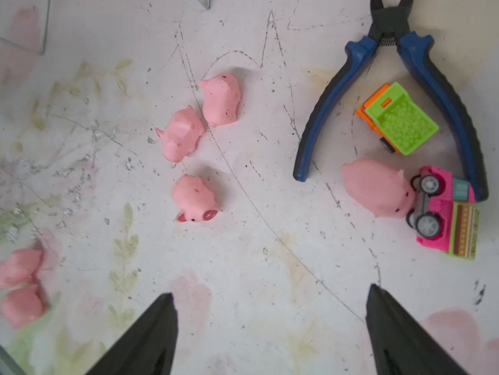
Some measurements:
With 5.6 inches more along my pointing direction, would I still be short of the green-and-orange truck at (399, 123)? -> No
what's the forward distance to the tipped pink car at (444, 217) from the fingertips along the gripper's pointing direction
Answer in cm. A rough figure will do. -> 6 centimetres
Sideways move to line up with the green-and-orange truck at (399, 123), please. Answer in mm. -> Right by 81 millimetres
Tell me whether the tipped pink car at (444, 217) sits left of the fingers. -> No
